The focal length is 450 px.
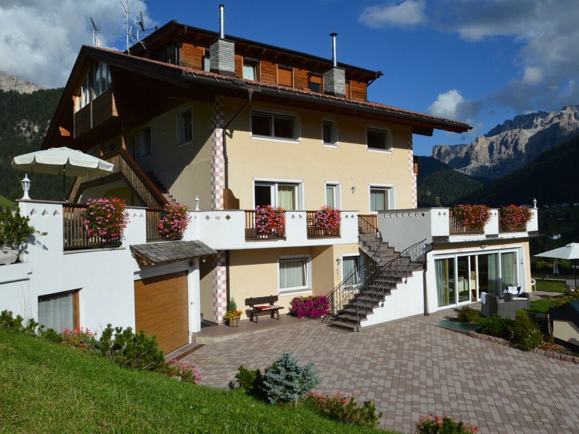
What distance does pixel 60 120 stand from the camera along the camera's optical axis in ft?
82.4

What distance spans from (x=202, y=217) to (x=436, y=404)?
9.44m

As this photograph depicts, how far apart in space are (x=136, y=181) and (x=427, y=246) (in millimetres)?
11568

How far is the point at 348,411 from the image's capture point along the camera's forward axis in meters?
7.31

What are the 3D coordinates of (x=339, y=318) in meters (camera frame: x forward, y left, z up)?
(16.48, -1.85, -3.71)

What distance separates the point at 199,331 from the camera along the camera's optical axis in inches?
583

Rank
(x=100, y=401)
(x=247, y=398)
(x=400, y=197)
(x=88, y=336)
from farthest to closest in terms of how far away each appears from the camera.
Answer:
1. (x=400, y=197)
2. (x=88, y=336)
3. (x=247, y=398)
4. (x=100, y=401)

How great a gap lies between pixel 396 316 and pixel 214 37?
13.6 m

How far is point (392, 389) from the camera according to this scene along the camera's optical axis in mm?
10067

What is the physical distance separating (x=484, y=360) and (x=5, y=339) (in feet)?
36.5

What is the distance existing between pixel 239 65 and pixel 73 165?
31.1 ft

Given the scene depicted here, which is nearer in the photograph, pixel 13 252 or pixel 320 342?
pixel 13 252

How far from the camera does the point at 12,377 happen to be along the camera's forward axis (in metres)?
5.24

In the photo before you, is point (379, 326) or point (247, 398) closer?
point (247, 398)

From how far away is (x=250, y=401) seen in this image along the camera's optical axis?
7.02 metres

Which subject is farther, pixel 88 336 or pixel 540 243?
pixel 540 243

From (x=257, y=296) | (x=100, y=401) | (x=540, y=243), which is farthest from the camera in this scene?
(x=540, y=243)

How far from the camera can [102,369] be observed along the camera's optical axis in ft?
21.9

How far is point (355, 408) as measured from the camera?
809cm

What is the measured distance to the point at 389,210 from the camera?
64.8 ft

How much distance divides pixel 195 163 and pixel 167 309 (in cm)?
656

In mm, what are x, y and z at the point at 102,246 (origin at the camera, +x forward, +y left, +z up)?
(10193, 4197, -652)

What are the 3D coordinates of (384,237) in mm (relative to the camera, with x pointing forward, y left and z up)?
(20124, -4256, -937)
